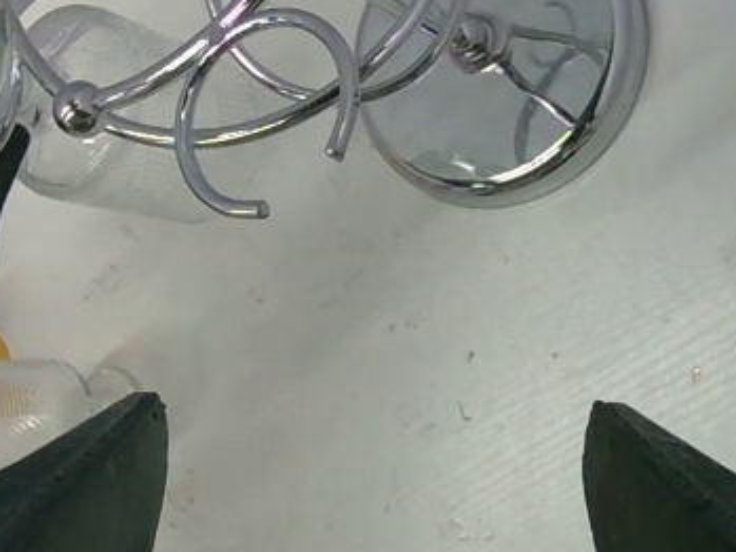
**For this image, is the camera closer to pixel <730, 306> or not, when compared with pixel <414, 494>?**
Yes.

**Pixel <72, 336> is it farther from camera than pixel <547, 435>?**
Yes.

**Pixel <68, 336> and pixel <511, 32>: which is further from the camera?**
Pixel <68, 336>.

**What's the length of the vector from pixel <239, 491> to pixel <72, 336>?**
Approx. 0.162m.

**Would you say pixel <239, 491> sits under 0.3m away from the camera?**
No.

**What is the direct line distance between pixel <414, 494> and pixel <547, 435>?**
Approx. 0.077m.

